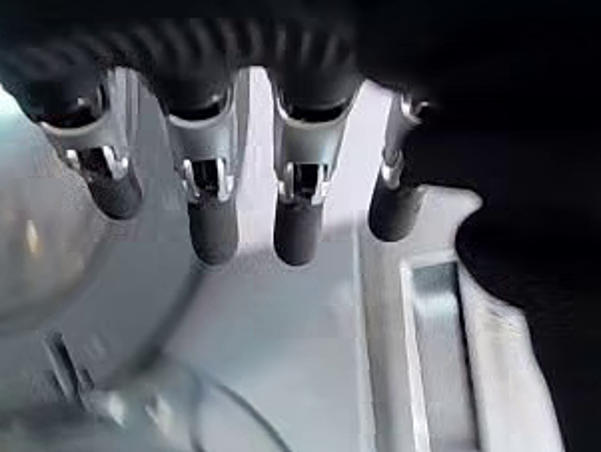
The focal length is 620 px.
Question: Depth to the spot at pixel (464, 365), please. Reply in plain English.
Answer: 350 millimeters or so.

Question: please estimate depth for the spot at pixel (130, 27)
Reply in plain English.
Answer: Maybe 81 millimeters.

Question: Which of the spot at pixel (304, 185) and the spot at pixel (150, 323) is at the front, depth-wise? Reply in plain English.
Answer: The spot at pixel (304, 185), by the look of it.

